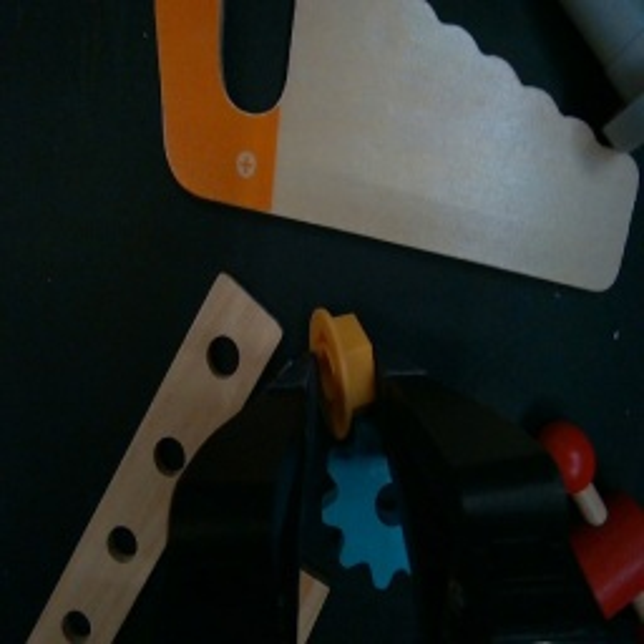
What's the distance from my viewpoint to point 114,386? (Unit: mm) Approx. 140 mm.
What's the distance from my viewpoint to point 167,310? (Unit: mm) Approx. 138 mm.
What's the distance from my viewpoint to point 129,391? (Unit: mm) Approx. 141 mm.
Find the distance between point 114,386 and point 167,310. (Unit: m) Approx. 0.029 m.
